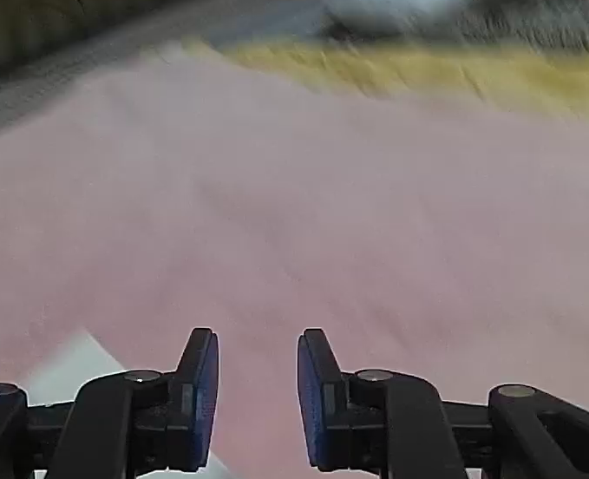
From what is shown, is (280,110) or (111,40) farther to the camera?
(111,40)

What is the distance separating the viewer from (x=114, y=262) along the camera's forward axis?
339mm

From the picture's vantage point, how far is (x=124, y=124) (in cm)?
52.9

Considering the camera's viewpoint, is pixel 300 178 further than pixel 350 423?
Yes

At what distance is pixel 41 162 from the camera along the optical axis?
1.660 ft

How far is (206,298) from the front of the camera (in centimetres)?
28.9

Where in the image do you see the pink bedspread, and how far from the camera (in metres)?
(395, 254), 0.283 metres

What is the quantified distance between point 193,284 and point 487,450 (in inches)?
8.97

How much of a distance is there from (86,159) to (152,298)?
22.4cm

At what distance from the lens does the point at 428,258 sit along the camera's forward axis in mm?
274

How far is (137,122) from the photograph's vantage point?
1.704 feet

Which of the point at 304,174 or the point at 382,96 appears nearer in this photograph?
the point at 304,174

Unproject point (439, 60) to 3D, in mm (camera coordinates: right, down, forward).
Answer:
(109, -133, 463)

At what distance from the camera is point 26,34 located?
1365mm

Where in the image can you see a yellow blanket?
(568, 85)

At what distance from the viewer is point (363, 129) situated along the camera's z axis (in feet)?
1.30

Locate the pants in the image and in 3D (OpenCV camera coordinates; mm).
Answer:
(78,358), at (-95, 54, 274)

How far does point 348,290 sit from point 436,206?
0.07 meters

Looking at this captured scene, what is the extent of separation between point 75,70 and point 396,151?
95.4cm

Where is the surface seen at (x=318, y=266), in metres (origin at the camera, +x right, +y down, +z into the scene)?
(0.011, 0.012, 0.289)
